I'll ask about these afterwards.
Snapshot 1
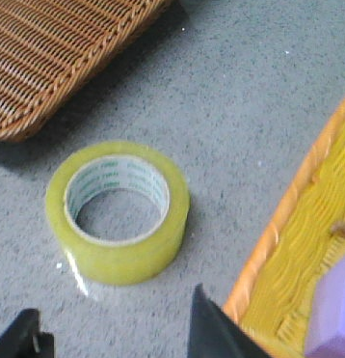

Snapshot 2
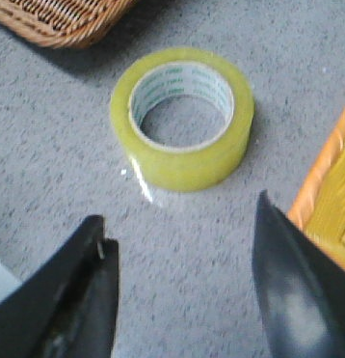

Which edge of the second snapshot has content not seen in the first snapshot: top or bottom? bottom
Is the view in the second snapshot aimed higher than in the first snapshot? no
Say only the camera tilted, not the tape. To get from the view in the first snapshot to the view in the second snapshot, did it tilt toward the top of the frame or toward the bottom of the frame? toward the bottom of the frame
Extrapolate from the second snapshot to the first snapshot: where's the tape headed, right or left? left
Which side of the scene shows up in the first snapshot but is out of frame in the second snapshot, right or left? right
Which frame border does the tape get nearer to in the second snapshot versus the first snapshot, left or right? right
